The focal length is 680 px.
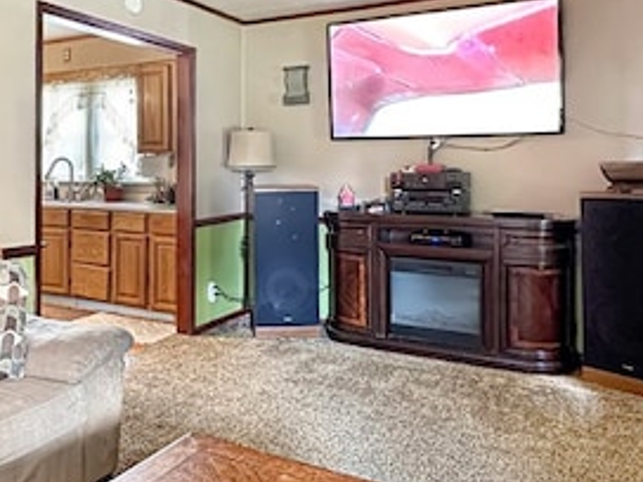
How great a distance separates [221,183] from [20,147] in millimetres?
2060

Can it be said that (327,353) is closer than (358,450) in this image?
No

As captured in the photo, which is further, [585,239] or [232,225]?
[232,225]

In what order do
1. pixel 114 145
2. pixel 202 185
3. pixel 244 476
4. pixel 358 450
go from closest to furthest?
1. pixel 244 476
2. pixel 358 450
3. pixel 202 185
4. pixel 114 145

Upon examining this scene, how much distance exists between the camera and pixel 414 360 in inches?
175

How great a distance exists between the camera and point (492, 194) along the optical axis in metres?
4.78

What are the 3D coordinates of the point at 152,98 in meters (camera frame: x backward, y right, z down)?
(-5.41, -1.43, -1.20)

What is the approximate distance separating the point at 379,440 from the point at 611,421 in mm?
1168

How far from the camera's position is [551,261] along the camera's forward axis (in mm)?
4266

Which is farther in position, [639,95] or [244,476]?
[639,95]

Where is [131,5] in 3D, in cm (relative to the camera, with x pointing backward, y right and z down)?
(-393, -119, -147)

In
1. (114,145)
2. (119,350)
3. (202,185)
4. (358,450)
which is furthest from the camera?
(114,145)

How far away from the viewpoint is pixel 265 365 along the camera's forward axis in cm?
415

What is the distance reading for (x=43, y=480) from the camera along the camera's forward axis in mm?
2164

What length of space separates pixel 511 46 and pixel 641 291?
166 centimetres

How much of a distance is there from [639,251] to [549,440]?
1235mm

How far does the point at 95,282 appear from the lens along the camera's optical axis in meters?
5.39

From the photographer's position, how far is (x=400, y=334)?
4626mm

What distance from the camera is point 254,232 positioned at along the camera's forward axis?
15.7 ft

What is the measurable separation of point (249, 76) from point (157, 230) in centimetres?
144

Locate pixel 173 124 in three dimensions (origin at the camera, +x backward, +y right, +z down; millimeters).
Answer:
(-5270, -1214, -952)

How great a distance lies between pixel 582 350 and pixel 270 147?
7.81 ft

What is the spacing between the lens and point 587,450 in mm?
3193
